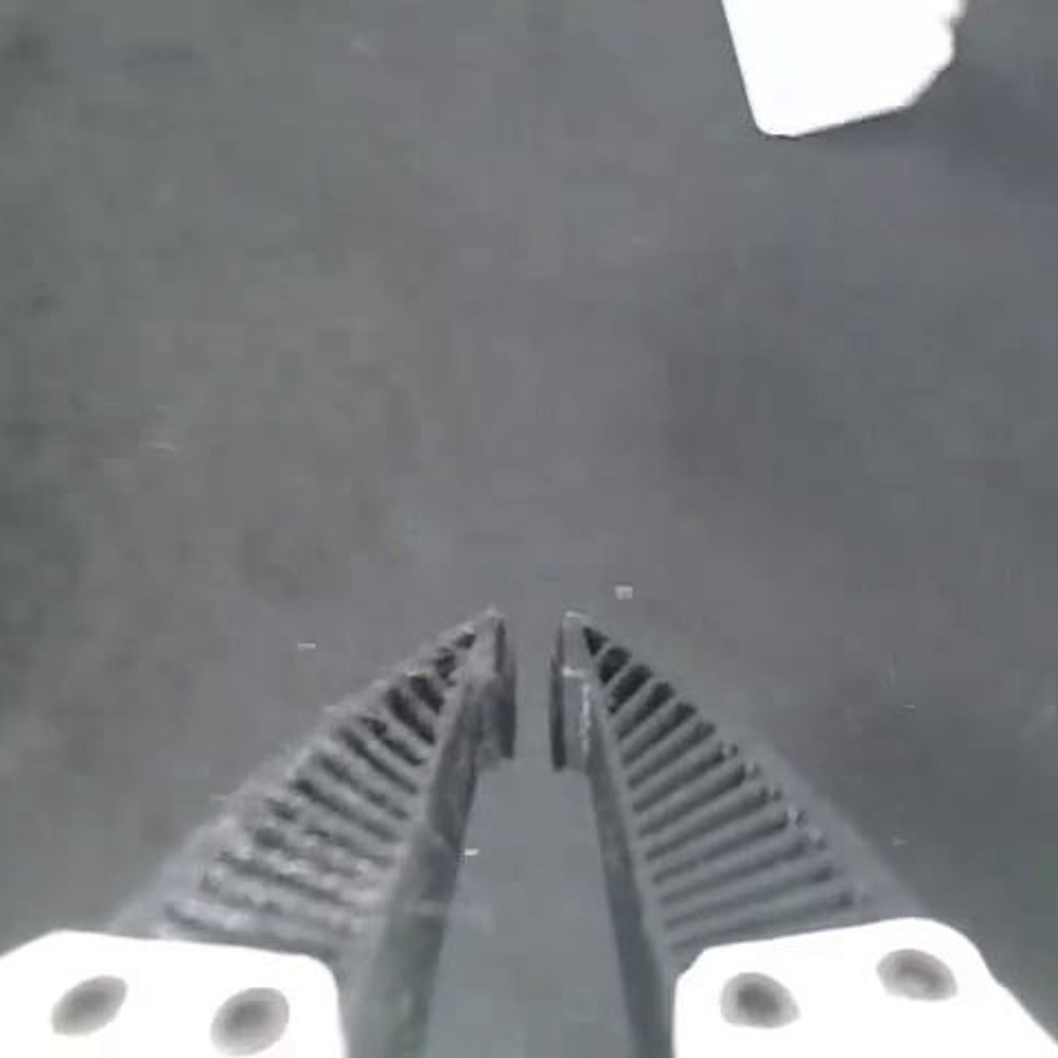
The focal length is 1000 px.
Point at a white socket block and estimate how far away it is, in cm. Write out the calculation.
Location: (840, 54)
Endpoints: (739, 68), (946, 68)
Apparent span = 946 - 739 = 207 px
Actual span ≈ 3.9 cm
Distance from the camera = focal length × actual span / apparent span = 1000 × 3.9 / 207 = 18.8 cm
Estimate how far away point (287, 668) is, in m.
0.188
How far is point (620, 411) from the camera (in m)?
0.190
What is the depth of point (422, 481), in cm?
18.9
